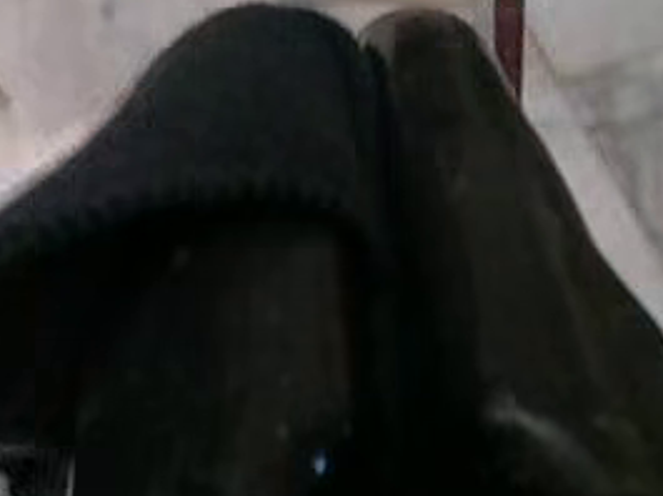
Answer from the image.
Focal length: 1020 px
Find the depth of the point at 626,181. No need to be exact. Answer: about 86 centimetres
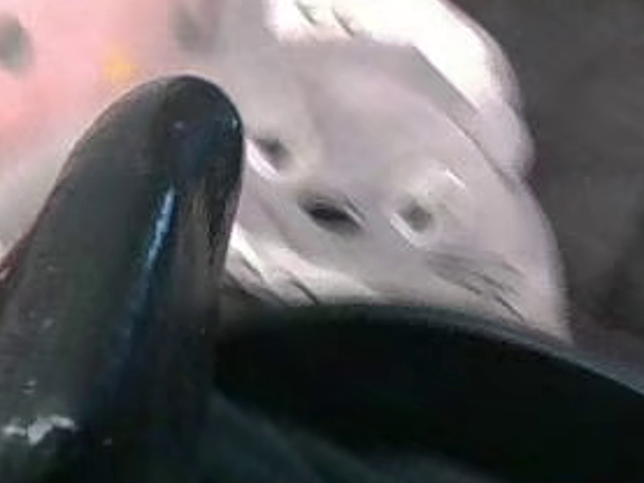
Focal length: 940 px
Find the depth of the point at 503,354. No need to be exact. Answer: about 39 centimetres
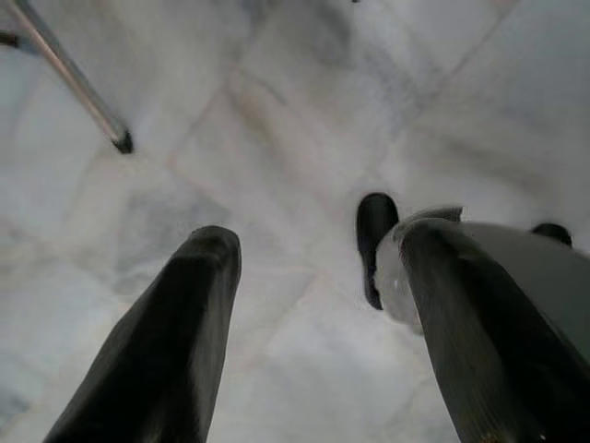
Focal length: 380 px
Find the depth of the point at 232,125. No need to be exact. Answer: about 61 centimetres
